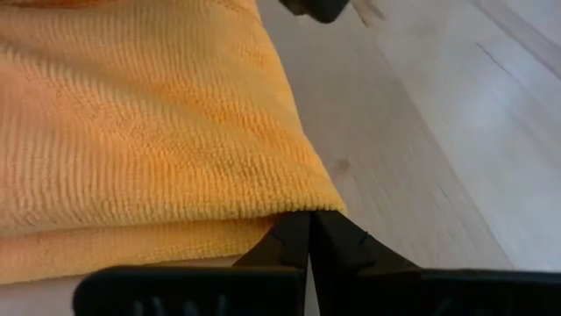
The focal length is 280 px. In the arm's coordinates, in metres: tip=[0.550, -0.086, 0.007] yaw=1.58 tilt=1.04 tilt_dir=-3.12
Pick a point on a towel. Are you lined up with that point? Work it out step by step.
Towel: pixel (159, 157)
Going straight down, the gripper lands at: (309, 210)
Offset right in the image: about -0.050 m
Offset up in the image: about 0.004 m
Image right, in the arm's axes = (cos(yaw), sin(yaw)) = (cos(1.58), sin(1.58)) = (-0.009, 1.000)
Image up, in the arm's axes = (-sin(yaw), cos(yaw)) = (-1.000, -0.009)
Move = offset right * image right + offset up * image up = -0.050 * (-0.009, 1.000) + 0.004 * (-1.000, -0.009) = (-0.004, -0.050) m
New position = tip + move = (0.550, -0.086) + (-0.004, -0.050) = (0.546, -0.136) m
Length of the move = sqrt((-0.004)^2 + (-0.050)^2) = 0.050 m
Lined up (within 0.02 m)? 0.050 >= 0.02, so no
